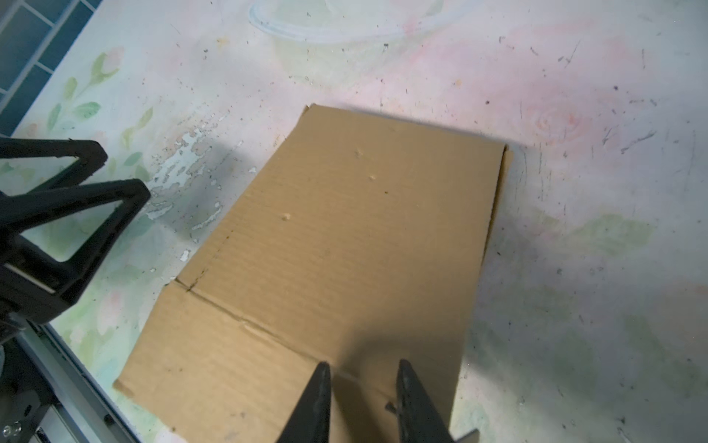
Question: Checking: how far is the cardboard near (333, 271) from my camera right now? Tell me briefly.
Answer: From the lens, the cardboard is about 13 centimetres away.

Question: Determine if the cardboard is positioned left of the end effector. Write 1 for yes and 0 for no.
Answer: 1

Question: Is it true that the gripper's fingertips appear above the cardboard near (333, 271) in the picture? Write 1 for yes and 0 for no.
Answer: 0.

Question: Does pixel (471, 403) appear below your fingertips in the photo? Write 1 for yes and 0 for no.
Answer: 1.

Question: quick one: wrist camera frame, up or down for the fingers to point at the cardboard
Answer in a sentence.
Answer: In the camera picture, the vertical way to aim at the cardboard is up.

